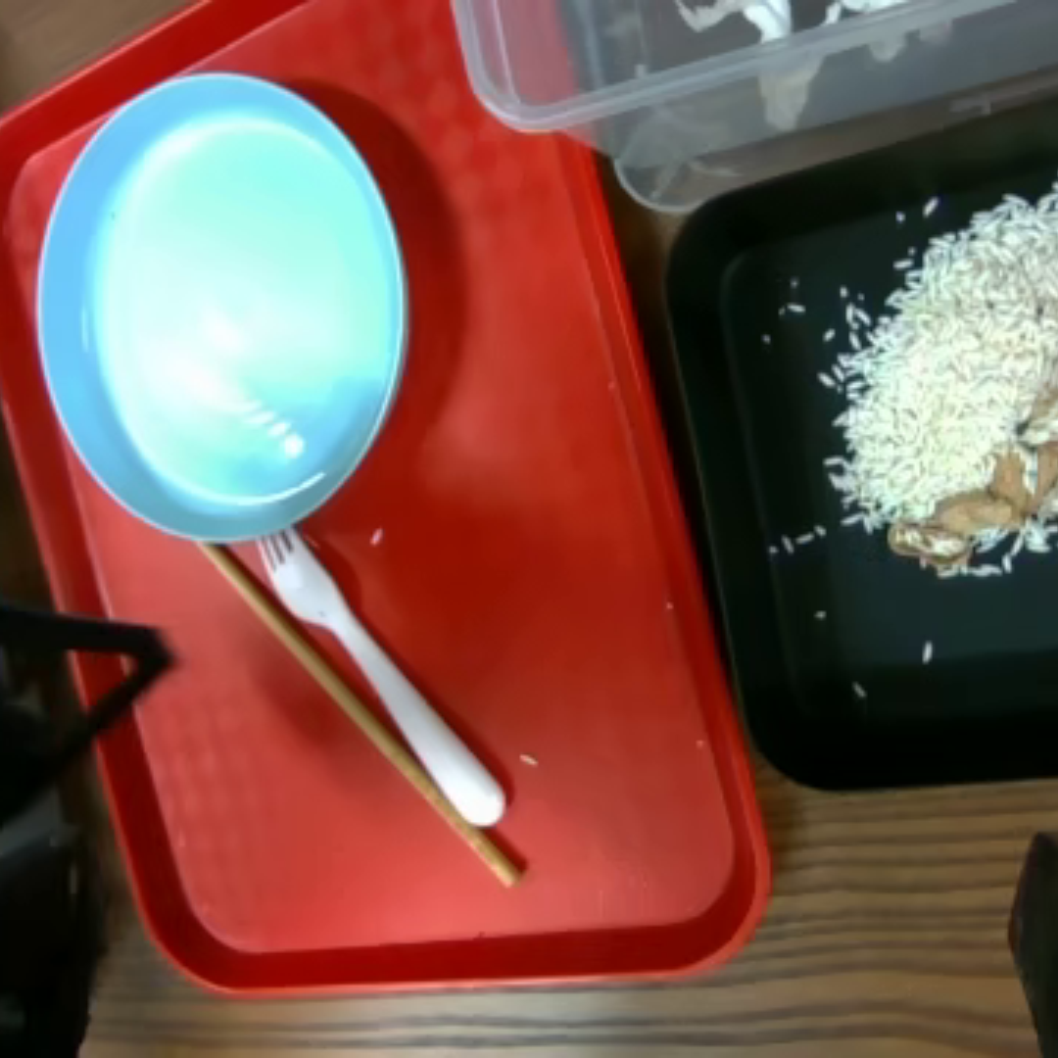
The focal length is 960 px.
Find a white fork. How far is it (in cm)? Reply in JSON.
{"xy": [310, 592], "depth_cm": 39.3}
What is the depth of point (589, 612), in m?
0.36
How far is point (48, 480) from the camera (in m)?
0.44
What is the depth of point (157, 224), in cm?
40.5
